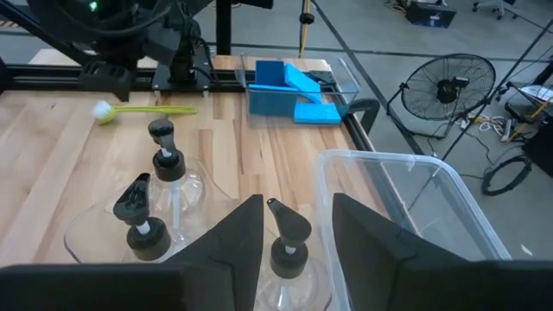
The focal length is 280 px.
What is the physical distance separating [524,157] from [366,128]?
4.874ft

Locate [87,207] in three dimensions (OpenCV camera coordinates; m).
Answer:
(-0.284, 0.077, 0.422)

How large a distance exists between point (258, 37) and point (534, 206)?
2.585 metres

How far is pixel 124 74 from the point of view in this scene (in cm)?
36.3

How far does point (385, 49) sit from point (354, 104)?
2.795 metres

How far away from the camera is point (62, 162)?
473mm

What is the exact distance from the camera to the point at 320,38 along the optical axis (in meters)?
3.021

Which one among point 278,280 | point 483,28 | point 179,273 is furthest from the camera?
point 483,28

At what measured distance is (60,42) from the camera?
21.10 inches

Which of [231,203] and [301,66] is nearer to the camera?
[231,203]

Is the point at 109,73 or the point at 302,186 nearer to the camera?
the point at 109,73

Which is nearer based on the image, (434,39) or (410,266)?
(410,266)

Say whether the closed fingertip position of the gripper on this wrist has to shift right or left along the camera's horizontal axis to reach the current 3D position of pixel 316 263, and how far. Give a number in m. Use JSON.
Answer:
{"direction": "right", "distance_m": 0.028}

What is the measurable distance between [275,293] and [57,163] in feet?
1.461

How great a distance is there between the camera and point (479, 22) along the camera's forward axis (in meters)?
4.032

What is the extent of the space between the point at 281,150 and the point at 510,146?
2.323m

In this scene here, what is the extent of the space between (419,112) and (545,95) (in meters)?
1.199

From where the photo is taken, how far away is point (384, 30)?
11.239 feet

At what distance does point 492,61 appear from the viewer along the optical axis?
314.1 centimetres

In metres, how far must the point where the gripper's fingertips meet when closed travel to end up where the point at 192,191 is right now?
0.226

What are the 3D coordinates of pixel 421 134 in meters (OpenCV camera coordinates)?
(1.076, -0.169, 2.036)

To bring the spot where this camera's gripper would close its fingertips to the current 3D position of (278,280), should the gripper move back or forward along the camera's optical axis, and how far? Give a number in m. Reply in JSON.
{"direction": "forward", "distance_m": 0.130}

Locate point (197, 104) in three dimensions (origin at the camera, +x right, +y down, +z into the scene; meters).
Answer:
(-0.172, -0.120, 0.627)

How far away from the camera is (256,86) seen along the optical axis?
578mm

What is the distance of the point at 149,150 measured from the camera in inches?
20.28

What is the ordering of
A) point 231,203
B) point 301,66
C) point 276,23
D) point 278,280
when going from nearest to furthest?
1. point 278,280
2. point 231,203
3. point 301,66
4. point 276,23

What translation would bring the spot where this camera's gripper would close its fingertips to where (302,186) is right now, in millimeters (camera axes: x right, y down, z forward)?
(41, 33, 393)
